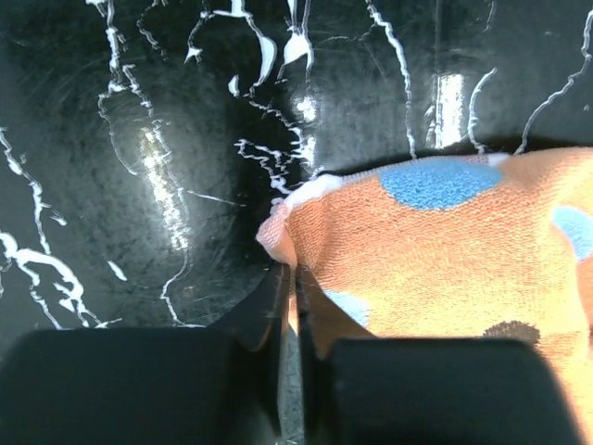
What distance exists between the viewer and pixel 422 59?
0.126m

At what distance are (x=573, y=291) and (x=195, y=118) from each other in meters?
0.163

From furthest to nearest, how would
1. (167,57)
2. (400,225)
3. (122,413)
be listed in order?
(400,225) → (167,57) → (122,413)

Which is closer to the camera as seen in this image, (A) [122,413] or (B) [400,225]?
(A) [122,413]

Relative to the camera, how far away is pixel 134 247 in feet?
0.462

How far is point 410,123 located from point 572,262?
3.44 inches

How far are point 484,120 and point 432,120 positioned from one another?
0.021 meters

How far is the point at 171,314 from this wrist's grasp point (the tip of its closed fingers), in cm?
5.6

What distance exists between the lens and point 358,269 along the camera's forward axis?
14.5cm

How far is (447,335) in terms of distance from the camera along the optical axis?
15.7 cm

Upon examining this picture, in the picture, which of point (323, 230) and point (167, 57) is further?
point (323, 230)

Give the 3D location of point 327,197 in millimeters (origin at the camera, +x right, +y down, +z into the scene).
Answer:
(11, -11, 138)

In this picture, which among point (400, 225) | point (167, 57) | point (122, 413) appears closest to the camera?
point (122, 413)

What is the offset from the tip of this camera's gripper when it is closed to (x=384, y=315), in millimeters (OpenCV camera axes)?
(39, 19, 4)

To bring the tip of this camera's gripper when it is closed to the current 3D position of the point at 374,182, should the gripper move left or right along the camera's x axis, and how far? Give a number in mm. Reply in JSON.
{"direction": "right", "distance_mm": 31}

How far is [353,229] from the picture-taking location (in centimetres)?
14.0

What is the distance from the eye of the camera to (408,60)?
125mm

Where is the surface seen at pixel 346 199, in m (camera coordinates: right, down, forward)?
(0.018, -0.010, 0.137)

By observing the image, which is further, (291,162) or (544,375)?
(291,162)

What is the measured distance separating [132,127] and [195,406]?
0.342 ft

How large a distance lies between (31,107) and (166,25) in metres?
0.052

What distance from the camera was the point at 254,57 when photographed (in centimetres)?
11.9

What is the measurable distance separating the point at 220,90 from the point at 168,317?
0.097 m

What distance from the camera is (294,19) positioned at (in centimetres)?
11.6

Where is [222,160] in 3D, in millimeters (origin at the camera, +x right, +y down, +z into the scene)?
(-27, -24, 132)

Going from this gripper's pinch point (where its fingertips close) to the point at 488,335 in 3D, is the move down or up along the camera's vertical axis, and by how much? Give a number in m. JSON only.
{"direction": "down", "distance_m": 0.028}

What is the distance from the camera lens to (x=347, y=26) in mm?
118
